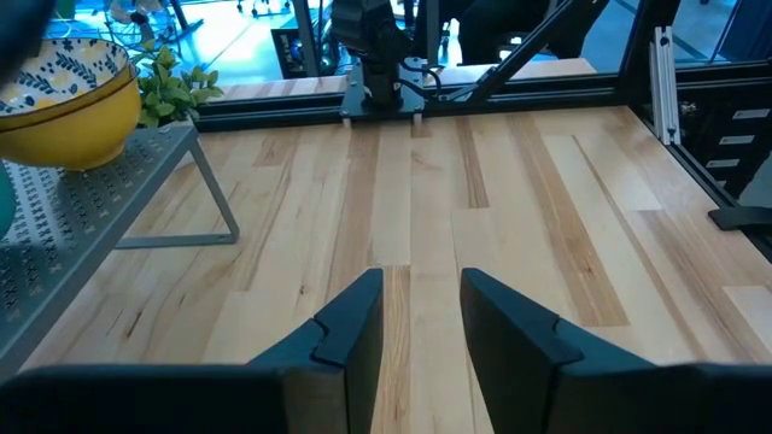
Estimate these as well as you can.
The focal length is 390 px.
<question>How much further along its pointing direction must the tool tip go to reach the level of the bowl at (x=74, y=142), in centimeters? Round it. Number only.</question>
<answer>18</answer>
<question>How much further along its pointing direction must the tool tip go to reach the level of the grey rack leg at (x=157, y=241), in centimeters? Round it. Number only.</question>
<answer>31</answer>
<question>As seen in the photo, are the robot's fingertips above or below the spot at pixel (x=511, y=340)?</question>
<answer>above</answer>
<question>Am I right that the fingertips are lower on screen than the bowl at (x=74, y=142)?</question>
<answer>yes</answer>
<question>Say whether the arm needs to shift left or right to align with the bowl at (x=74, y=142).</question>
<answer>left</answer>
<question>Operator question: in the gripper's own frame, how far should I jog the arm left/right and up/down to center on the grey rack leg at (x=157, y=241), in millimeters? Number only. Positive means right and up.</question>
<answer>(-272, -116)</answer>
